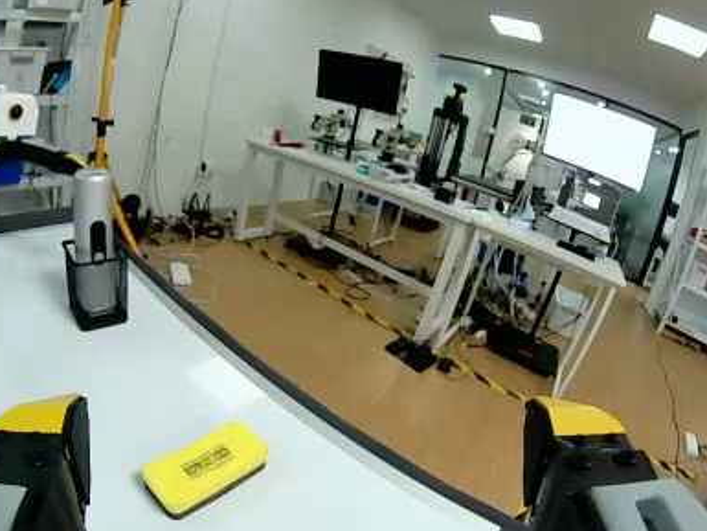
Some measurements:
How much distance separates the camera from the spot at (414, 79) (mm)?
4979 mm.
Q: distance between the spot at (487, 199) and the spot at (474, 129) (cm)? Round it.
I get 250 cm.
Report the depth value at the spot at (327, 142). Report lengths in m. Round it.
The spot at (327, 142) sits about 2.97 m away.
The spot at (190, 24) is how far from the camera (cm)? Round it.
It's 219 cm away.
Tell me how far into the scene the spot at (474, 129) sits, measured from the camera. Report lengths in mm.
Maybe 5460 mm.
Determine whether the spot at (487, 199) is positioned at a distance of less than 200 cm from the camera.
No
